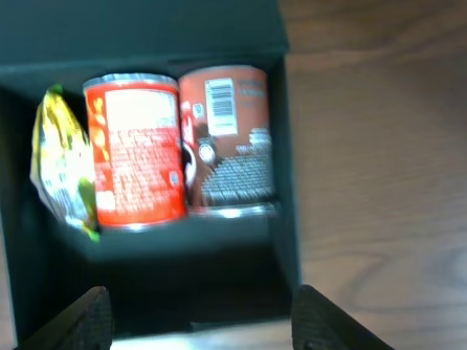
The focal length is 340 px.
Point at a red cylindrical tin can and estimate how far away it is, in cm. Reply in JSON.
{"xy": [130, 99], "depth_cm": 22.8}
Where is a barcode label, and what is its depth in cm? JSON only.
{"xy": [220, 101], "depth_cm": 23.3}
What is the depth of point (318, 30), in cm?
30.5
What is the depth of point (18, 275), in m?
0.235
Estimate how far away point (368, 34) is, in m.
0.308
